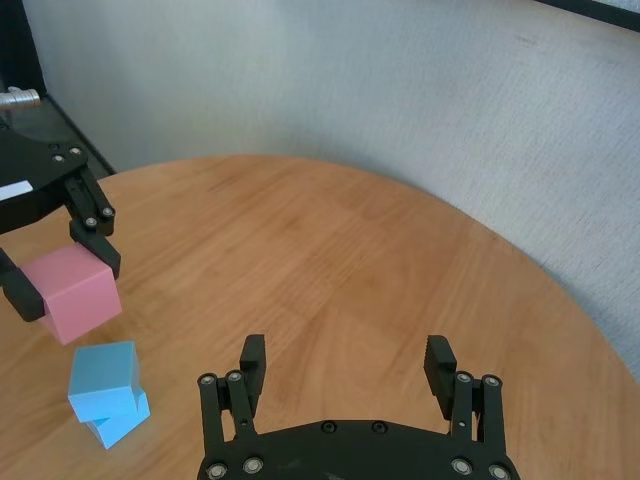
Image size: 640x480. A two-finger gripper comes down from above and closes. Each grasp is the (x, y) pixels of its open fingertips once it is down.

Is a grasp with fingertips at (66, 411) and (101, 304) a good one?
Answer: No

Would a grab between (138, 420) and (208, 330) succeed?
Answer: No

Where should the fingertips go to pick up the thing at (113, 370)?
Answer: [[60, 405], [161, 387]]

